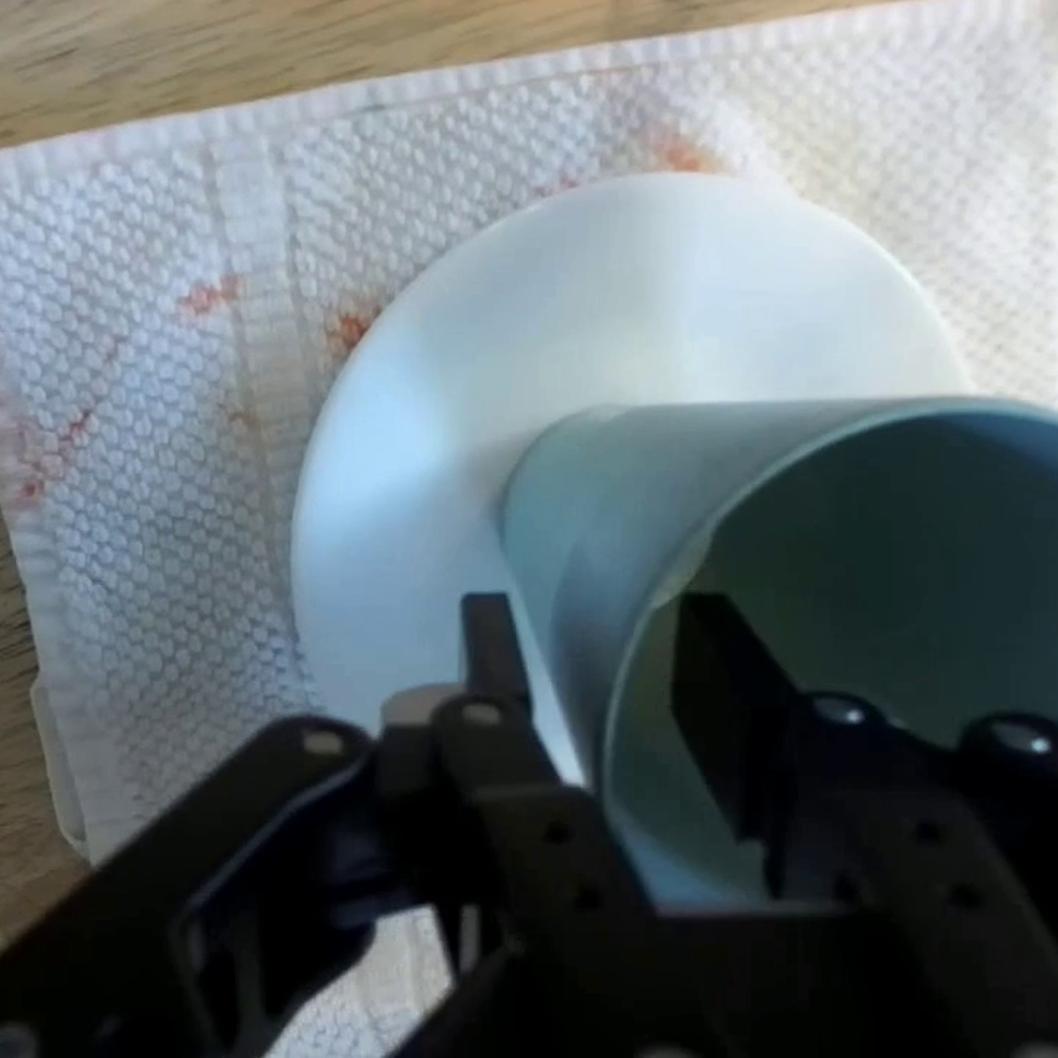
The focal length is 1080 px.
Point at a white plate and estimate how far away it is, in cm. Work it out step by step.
Pixel: (669, 288)
Edge pixels: (291, 558), (861, 233)
Size in the image = sqrt((861 - 291)^2 + (558 - 233)^2) = 656 px
Real size ≈ 15.5 cm
Depth = focal length * real size / size in the image = 1080 * 15.5 / 656 = 25.5 cm
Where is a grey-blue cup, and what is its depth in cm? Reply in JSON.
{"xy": [949, 553], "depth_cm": 19.3}
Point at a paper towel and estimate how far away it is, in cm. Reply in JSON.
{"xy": [180, 252], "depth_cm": 24.2}
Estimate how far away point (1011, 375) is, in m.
0.283
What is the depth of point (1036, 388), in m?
0.285
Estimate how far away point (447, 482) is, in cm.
26.1
